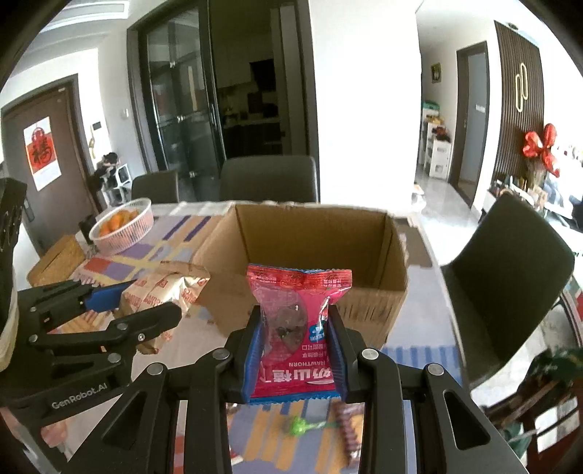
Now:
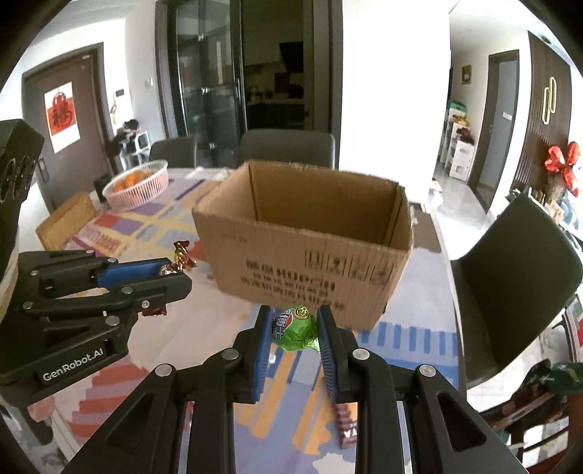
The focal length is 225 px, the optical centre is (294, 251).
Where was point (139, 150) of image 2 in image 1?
[120, 184]
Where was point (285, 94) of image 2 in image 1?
[260, 114]
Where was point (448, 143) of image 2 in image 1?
[424, 144]
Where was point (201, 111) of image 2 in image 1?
[178, 139]
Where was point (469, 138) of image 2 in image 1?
[445, 136]
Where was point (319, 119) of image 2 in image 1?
[296, 138]
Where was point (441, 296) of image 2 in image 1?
[438, 312]
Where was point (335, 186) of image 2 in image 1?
[324, 221]
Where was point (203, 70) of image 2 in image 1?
[177, 97]
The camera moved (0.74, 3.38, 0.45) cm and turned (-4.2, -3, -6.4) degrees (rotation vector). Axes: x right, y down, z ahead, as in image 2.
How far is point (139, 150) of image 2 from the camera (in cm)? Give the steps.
Same point in image 1: (120, 184)
Lens distortion: too large to triangulate
Estimated depth ≈ 161.4 cm
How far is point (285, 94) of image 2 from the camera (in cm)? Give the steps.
Same point in image 1: (260, 114)
Lens distortion: too large to triangulate
Estimated depth ≈ 291.6 cm
